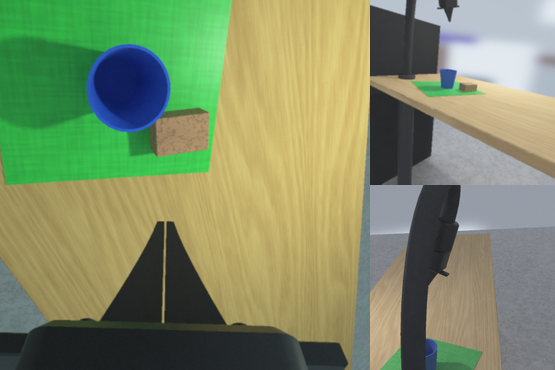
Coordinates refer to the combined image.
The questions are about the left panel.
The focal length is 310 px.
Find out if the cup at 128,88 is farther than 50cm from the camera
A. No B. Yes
A. No
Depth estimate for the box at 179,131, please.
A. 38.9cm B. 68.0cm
A. 38.9cm
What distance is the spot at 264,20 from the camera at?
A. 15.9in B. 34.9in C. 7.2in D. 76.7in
A. 15.9in
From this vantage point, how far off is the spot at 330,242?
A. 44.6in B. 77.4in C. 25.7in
C. 25.7in
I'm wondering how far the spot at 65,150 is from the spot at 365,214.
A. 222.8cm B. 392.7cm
A. 222.8cm
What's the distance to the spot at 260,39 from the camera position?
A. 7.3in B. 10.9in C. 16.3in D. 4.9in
C. 16.3in
